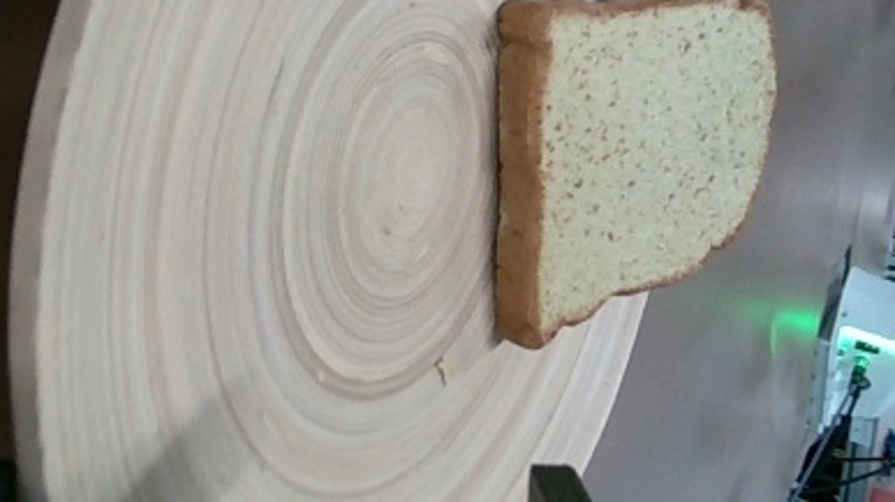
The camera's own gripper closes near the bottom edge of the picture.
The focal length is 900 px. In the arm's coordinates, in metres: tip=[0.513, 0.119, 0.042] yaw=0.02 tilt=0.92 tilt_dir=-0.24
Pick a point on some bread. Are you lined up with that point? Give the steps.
Bread: pixel (634, 100)
Where the gripper would land if lowered vertically: (186, 439)
Offset right in the image ≈ 0.190 m
Offset up in the image ≈ 0.033 m
Image right, in the arm's axes = (cos(yaw), sin(yaw)) = (cos(0.02), sin(0.02)) = (1.000, 0.020)
Image up, in the arm's axes = (-sin(yaw), cos(yaw)) = (-0.020, 1.000)
Move = offset right × image right + offset up × image up = 0.190 × (1.000, 0.020) + 0.033 × (-0.020, 1.000) = (0.189, 0.037) m
New position = tip + move = (0.513, 0.119) + (0.189, 0.037) = (0.702, 0.156) m
Length of the move = √(0.189² + 0.037²) = 0.193 m
Lined up (within 0.02 m)? 0.193 ≥ 0.02, so no
